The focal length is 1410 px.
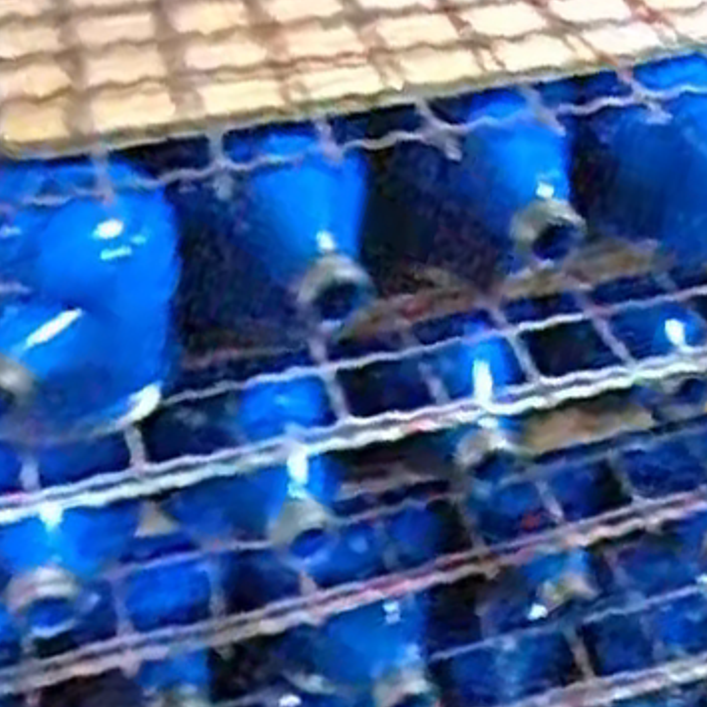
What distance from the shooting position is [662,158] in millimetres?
535

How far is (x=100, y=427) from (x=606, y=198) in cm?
21.4

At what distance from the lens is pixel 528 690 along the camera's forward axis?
2.235ft

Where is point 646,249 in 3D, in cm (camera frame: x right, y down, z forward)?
(11.8, -4.2, 56.4)

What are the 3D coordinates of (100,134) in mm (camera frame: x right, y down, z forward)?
(-84, -73, 477)

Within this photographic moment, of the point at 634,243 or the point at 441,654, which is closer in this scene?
the point at 634,243

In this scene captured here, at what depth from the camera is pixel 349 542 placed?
2.048 ft

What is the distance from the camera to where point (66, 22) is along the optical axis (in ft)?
1.763

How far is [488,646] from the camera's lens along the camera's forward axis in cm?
67.8

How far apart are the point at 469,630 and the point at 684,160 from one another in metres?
0.262

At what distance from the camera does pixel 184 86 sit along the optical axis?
495mm

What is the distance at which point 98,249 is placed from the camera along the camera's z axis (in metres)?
0.485

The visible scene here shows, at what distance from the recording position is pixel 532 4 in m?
0.537

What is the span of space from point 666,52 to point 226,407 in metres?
0.211

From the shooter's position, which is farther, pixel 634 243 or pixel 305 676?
pixel 305 676

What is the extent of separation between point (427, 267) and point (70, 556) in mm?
185

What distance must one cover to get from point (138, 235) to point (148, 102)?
46mm

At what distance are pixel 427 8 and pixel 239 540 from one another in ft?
0.746

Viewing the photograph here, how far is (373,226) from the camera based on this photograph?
55.0cm

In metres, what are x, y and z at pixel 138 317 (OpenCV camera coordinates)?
(-0.075, -0.013, 0.506)
